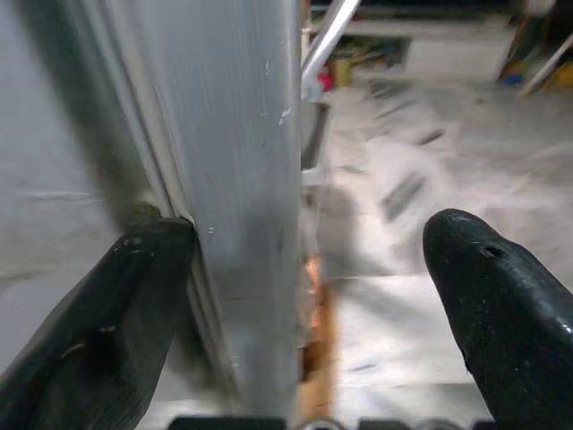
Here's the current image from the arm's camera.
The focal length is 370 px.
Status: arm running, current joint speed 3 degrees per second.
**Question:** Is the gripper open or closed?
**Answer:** Open

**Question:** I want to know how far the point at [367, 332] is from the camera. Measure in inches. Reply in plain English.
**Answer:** The point at [367, 332] appears at a camera distance of 36.8 in.

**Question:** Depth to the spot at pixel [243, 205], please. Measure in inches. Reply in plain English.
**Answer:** The camera sees the spot at pixel [243, 205] at a depth of 3.9 in.

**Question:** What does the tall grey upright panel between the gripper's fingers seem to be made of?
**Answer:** Metal

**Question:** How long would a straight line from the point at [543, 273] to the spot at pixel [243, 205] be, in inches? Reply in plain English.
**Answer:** The 3D distance between the point at [543, 273] and the spot at pixel [243, 205] comes to 2.8 in.

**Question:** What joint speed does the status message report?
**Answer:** 3 degrees per second

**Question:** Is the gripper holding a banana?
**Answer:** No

